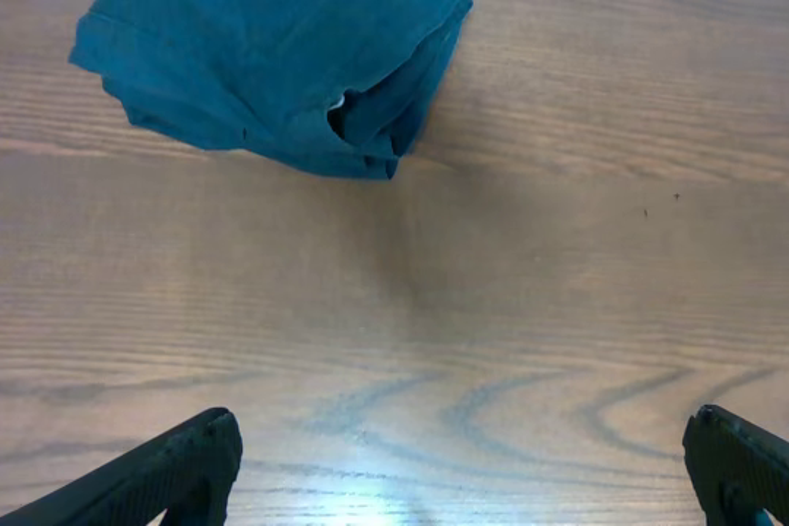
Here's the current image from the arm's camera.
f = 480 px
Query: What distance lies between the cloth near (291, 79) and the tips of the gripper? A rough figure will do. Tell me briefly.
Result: Approximately 34 cm.
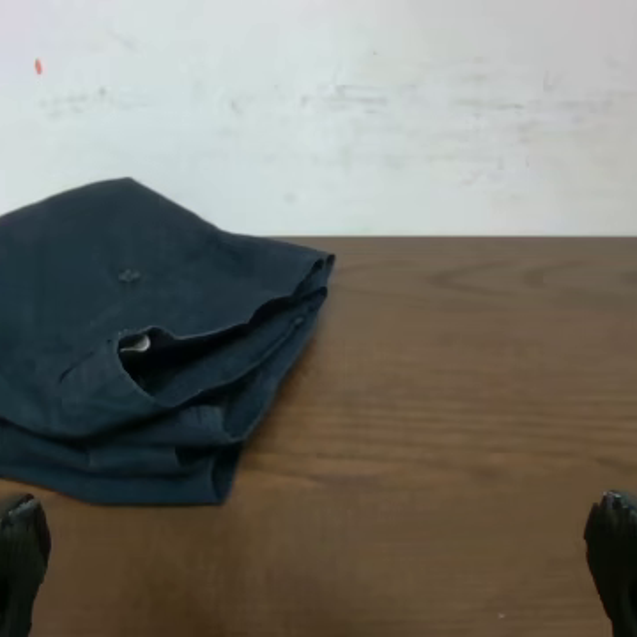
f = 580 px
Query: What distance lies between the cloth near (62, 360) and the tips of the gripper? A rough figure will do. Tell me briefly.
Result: Approximately 24 cm.
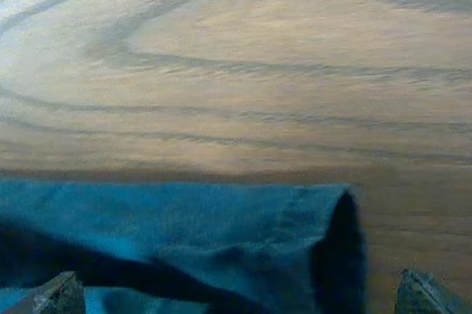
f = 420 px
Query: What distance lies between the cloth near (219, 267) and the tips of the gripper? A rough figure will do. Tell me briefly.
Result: Approximately 3 cm.
